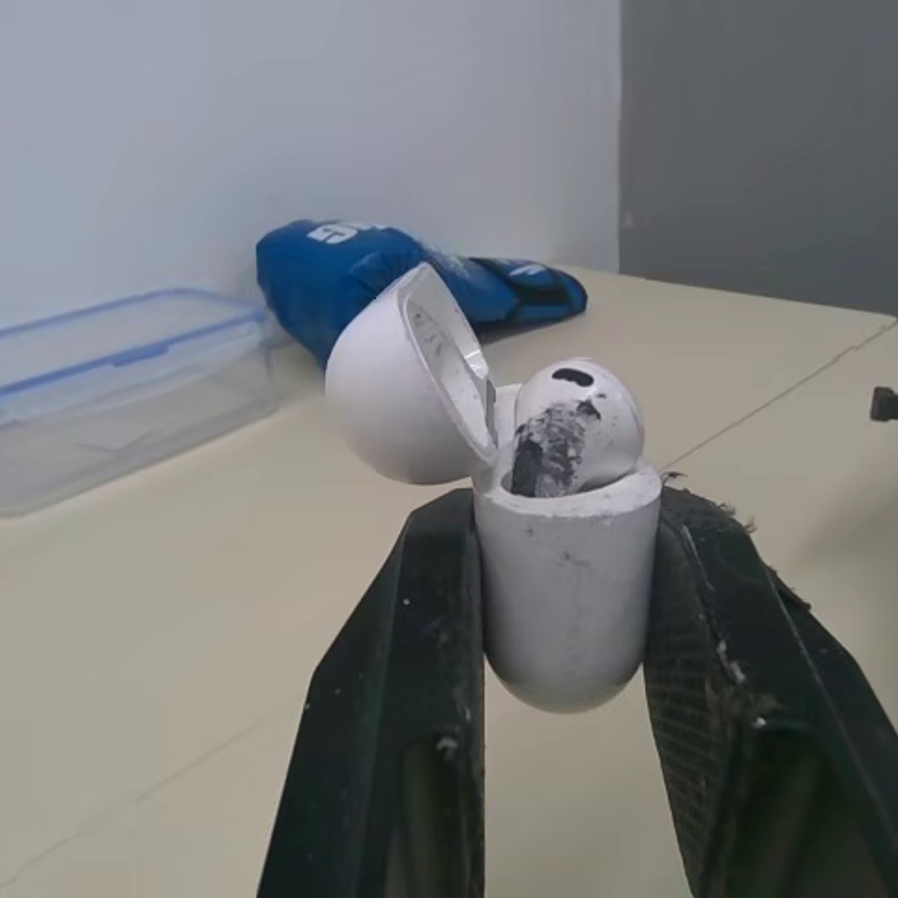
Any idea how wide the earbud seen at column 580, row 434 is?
Looks like 1.4 centimeters.
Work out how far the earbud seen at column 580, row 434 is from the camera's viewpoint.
Close to 7.5 centimeters.
